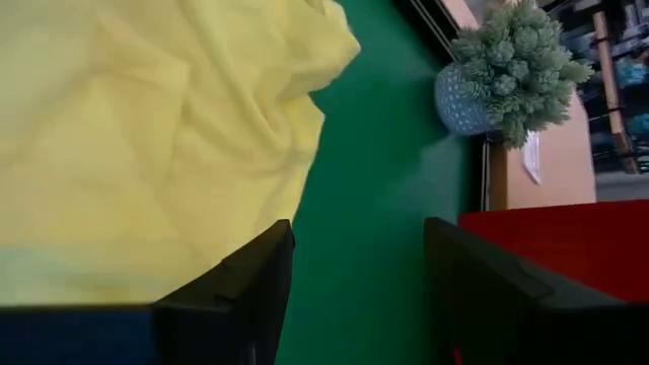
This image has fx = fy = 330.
Prompt: what is distance of pixel (x=402, y=158) to the camera
I need it in centimetres. Roughly is fine. Answer in JSON.
Response: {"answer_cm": 35}

Prompt: How far from the camera would you say pixel (x=582, y=269) is, in centimetres? Roughly is fine. Answer in JSON.
Response: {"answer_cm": 26}

Prompt: I want to know how far pixel (x=375, y=275) is from the camera. I need it in centimetres. Roughly is fine. Answer in JSON.
Response: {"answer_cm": 29}

Prompt: What's the 3D distance pixel (x=375, y=275) to pixel (x=402, y=158), in centimetres? Roughly is fine. Answer in JSON.
Response: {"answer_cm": 13}

Prompt: From pixel (x=254, y=14), how far is pixel (x=205, y=131), in centimetres? Roughly is fine. Answer in JSON.
Response: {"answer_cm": 8}

Prompt: Can you tell how far pixel (x=478, y=97) is from the camera, in centimetres? Roughly is fine. Answer in JSON.
Response: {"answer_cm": 34}

Prompt: Estimate depth: pixel (x=254, y=14). I need it in centimetres. Roughly is fine. Answer in JSON.
Response: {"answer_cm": 20}

Prompt: Nearer to camera: pixel (x=205, y=131), or pixel (x=383, y=196)? Answer in JSON.
Response: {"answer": "pixel (x=205, y=131)"}

